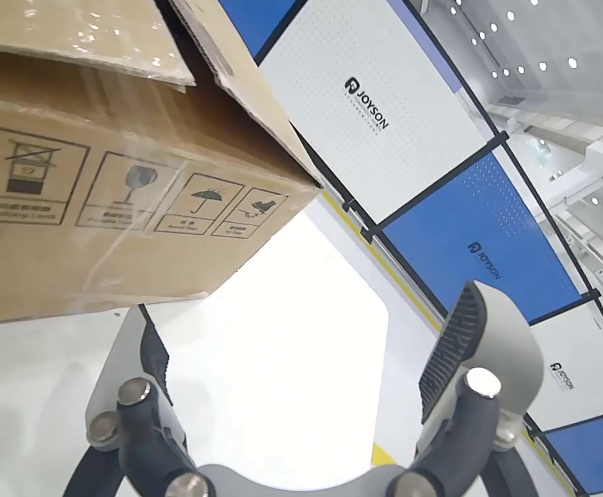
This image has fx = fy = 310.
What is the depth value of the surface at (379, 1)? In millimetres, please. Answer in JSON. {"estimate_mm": 1973}
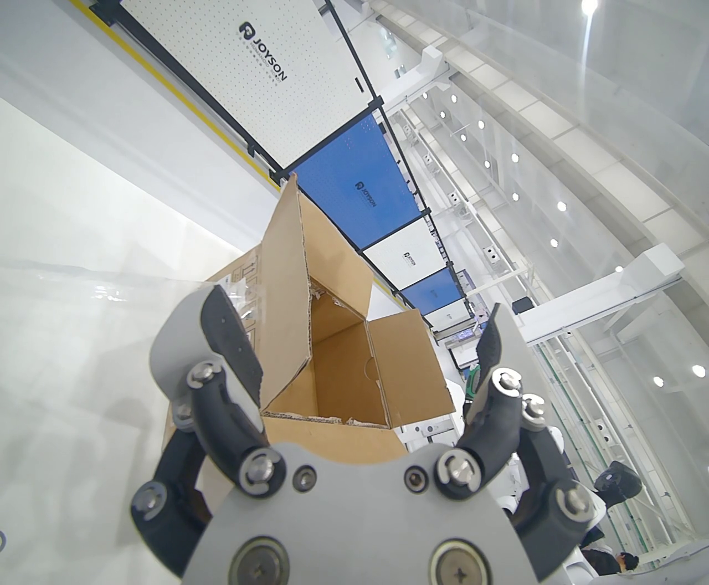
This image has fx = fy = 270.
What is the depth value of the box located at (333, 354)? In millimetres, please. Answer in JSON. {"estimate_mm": 591}
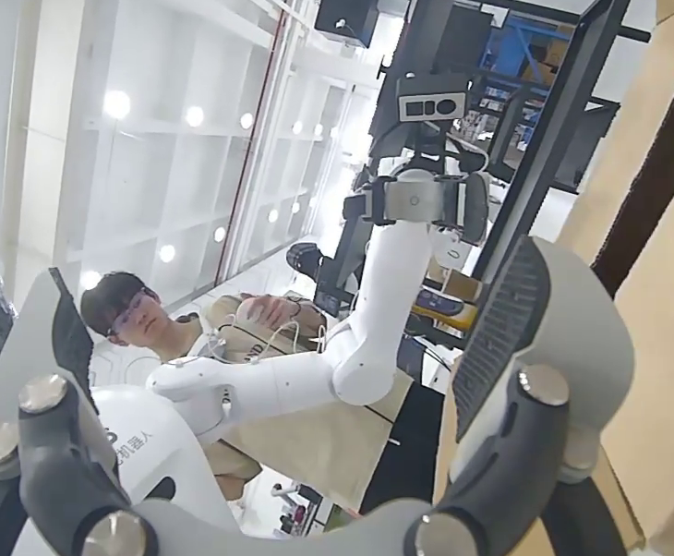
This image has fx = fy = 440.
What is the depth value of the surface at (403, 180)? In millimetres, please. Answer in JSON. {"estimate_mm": 425}
